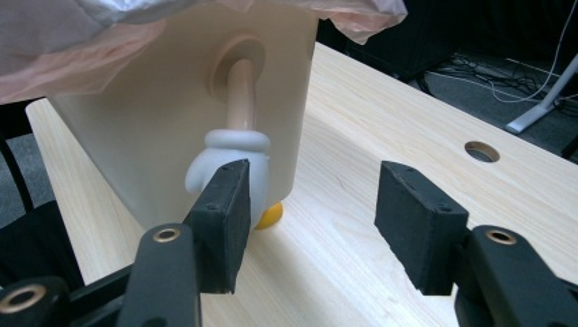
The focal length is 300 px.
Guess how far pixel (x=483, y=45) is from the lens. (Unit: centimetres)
200.3 cm

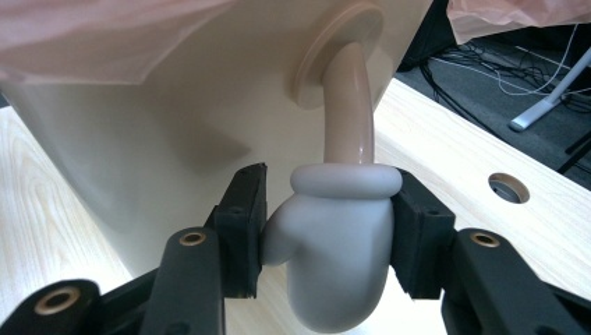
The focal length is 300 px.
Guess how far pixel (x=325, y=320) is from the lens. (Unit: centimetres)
8.8 cm

